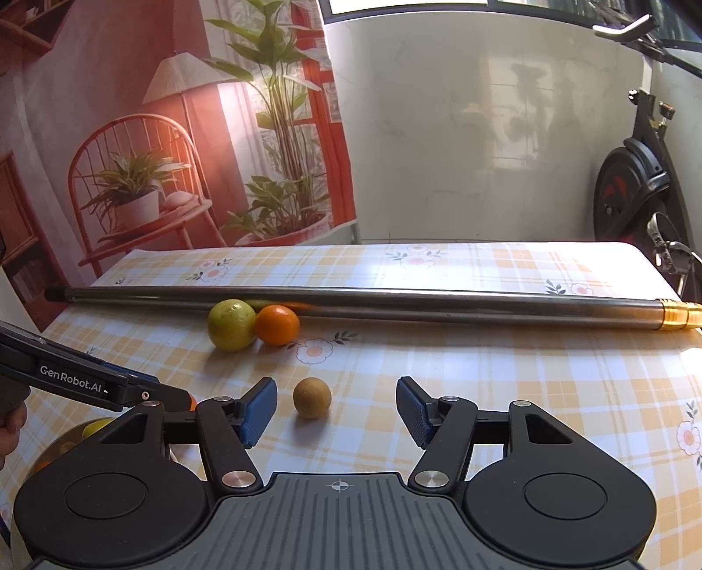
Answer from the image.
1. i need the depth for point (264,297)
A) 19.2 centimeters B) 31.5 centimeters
B
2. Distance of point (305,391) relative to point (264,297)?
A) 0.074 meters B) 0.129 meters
B
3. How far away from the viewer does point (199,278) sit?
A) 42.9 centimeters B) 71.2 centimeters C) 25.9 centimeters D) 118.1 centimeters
A
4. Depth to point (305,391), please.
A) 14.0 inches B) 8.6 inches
B
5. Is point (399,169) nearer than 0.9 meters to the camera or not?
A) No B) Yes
A
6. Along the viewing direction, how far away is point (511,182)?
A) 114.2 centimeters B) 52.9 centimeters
A
